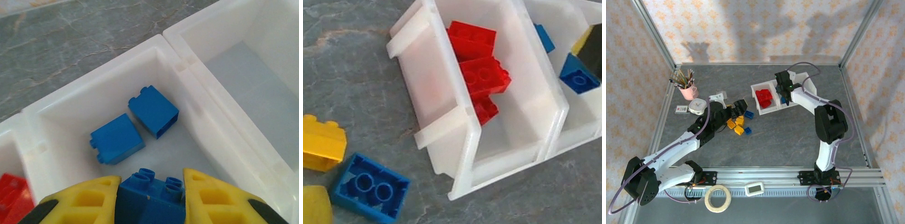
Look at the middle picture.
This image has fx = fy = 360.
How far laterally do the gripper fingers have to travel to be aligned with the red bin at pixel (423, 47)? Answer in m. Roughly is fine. Best guess: 0.07 metres left.
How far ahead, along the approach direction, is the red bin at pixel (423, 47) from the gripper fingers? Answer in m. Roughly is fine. Still 0.21 metres.
